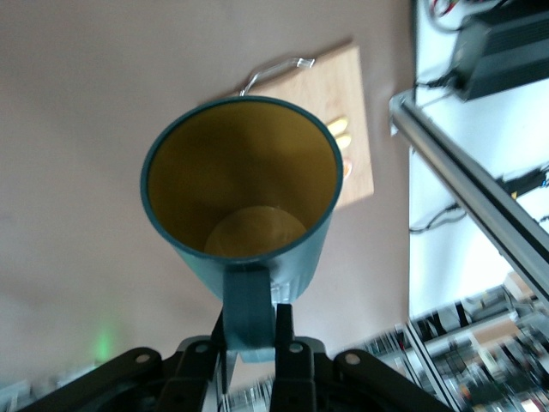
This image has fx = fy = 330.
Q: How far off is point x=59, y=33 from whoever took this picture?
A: about 0.368 meters
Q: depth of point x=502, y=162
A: about 0.795 meters
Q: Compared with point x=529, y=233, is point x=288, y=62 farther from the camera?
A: yes
